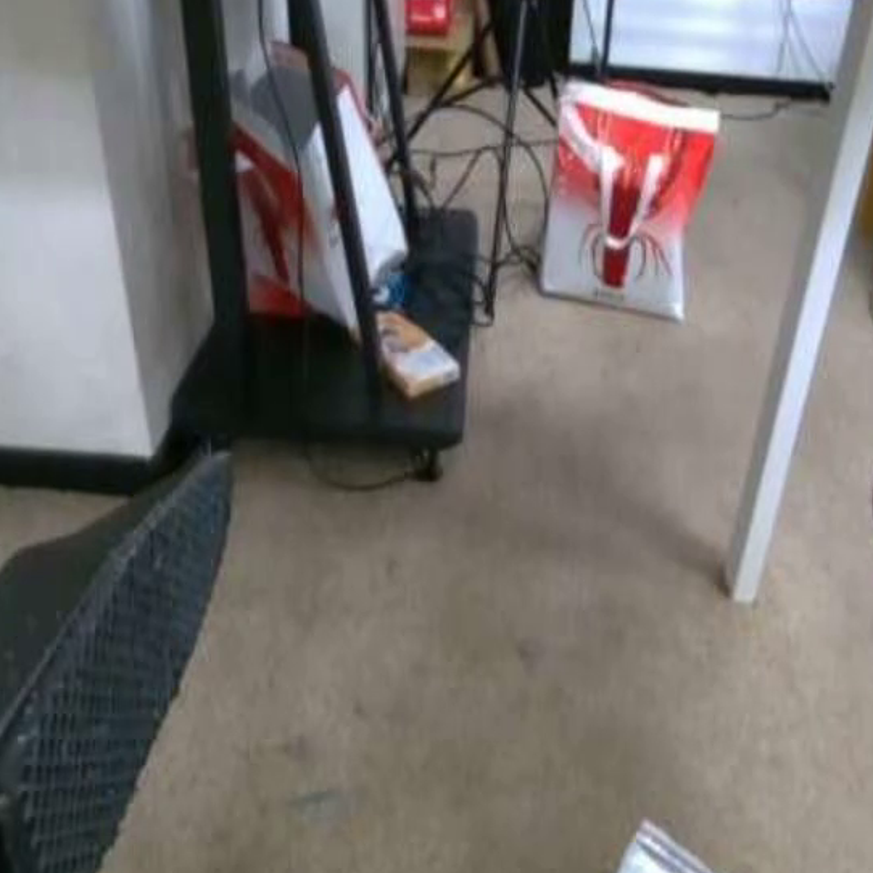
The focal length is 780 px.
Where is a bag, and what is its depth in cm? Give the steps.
Position in the image: (635, 150)
Edge pixels: (553, 186), (689, 210)
Apparent size = sqrt((689 - 553)^2 + (210 - 186)^2) = 138 px
Real size: about 26.2 cm
Depth = focal length * real size / apparent size = 780 * 26.2 / 138 = 148.1 cm
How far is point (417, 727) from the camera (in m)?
0.866
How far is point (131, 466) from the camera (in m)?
1.077
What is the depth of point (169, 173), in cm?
108.5
